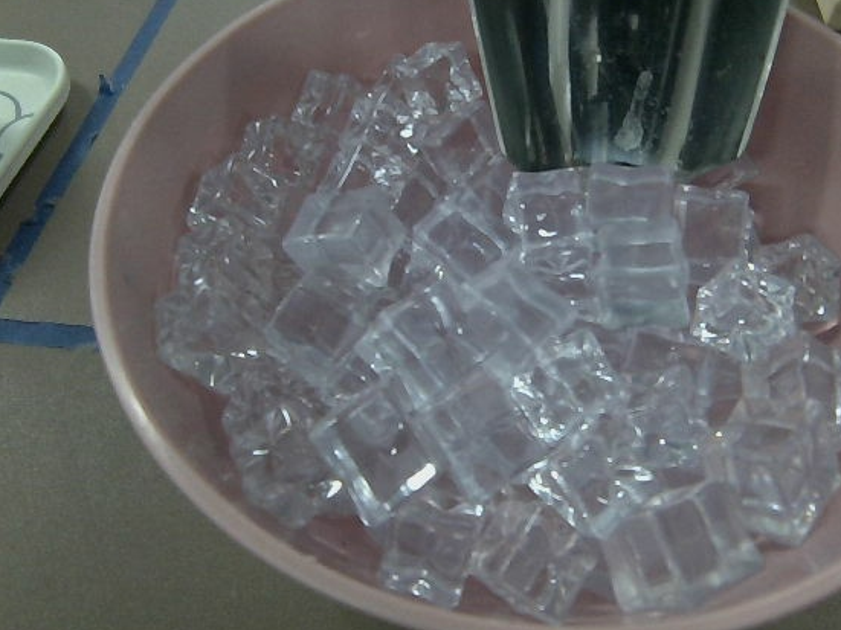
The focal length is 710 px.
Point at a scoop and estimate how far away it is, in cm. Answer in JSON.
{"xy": [629, 22], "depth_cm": 18.4}
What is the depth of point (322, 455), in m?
0.162
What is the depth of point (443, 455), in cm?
16.5
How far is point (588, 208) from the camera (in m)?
0.205
